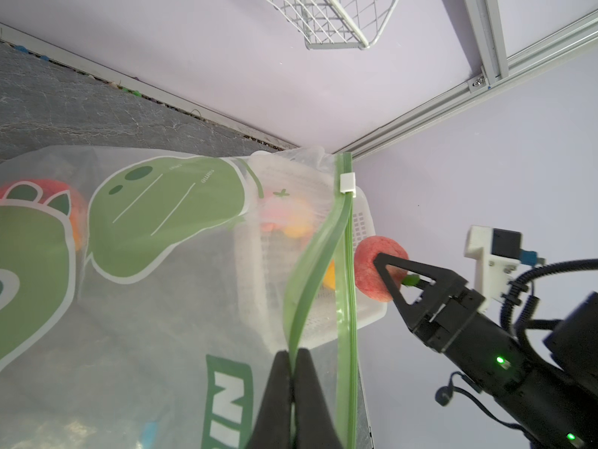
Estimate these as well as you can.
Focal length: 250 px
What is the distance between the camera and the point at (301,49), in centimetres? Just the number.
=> 38.7
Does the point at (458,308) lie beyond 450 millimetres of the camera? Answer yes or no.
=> No.
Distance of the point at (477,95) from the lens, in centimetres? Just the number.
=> 51.8
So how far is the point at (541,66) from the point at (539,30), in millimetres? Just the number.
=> 61
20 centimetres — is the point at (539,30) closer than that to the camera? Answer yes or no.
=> No.
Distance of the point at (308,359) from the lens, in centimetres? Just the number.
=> 8.8
